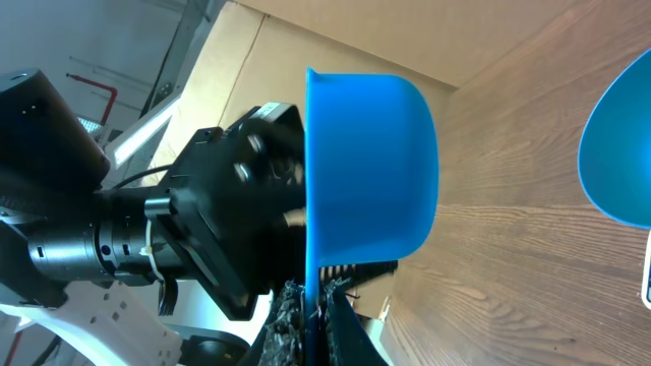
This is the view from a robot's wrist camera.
distance camera point (21, 305)
(in inches) Answer in JSON.
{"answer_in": 8.1}
What's the as-the-crow-flies distance from point (546, 245) to point (21, 305) (inches)? Answer in JSON.
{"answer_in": 22.4}
How far is point (487, 246) from where the picture was taken (inches)? Answer in JSON.
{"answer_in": 23.7}
Point (130, 98) and point (60, 105): which one is nearer to the camera? Answer in JSON.
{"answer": "point (60, 105)"}
Work out which of point (546, 245) and point (240, 163) is closer to the camera. Answer in JSON.
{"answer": "point (240, 163)"}
Looking at this photo, what's the depth of point (426, 129) (inches)? Answer in JSON.
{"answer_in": 3.7}
